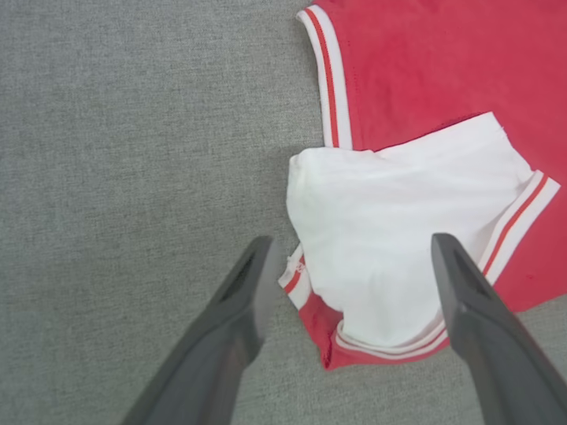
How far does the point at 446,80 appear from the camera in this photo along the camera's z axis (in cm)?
20.7

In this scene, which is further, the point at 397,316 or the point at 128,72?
the point at 128,72

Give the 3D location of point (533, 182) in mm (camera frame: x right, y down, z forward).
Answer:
(140, -16, 194)

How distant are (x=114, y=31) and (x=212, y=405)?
204 millimetres

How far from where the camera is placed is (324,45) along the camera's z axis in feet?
0.648

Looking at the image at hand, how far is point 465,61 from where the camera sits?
209 mm

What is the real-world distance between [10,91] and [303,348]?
19.1cm

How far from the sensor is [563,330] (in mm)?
206

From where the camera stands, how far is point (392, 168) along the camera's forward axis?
0.625 feet

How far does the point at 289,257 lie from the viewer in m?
0.196

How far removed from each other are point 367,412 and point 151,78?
0.206 metres

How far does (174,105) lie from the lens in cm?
20.6

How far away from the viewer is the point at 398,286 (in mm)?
184

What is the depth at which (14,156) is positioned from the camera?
0.654 ft

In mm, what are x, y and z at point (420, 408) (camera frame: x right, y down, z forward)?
(73, 106, 203)

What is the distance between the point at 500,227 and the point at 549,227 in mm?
35

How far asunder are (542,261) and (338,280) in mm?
119

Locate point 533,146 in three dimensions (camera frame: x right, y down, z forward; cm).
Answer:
(14.9, -3.9, 20.4)

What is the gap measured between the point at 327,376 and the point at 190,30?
197 millimetres

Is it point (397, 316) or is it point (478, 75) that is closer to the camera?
point (397, 316)
